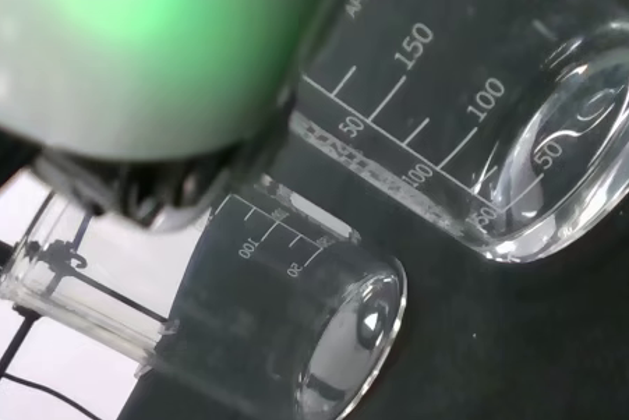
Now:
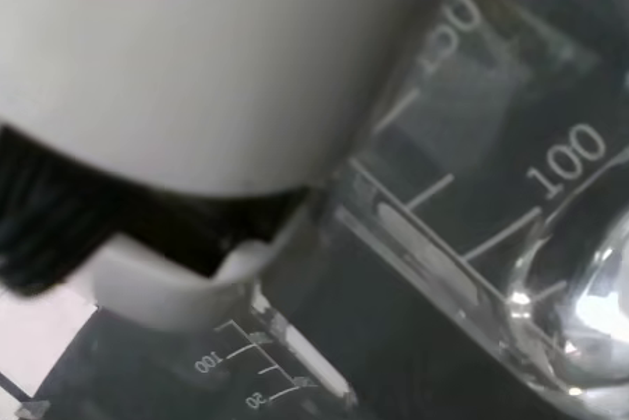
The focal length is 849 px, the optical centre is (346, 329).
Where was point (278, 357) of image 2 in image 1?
[299, 227]
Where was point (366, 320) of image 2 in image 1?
hidden
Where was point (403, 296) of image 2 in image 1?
hidden
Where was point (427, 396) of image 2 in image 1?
[425, 232]
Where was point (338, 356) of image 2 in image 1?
[368, 218]
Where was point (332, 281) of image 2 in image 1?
hidden
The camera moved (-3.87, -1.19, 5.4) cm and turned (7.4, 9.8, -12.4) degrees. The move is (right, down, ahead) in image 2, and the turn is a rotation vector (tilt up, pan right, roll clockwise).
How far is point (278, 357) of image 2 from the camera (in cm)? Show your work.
In image 1: (299, 227)
Lens distortion: small
Corrected for the turn = (299, 227) rotated by (-7.4, -9.8, 12.4) degrees = (164, 312)
Shift in x = 164 − 278 = -114 px
Pixels from centre = 164 − 346 = -182 px
Depth = (focal length × move right − pixels from centre × move ahead) / shift = (849 × (-3.87) − (-182) × 5.4) / (-114) = (-3285.63 − (-982.8)) / (-114) = -2302.83 / (-114) = 20.2 cm
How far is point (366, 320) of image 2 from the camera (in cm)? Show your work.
In image 1: hidden, so can't triangulate
Estimated depth ≈ 26.6 cm
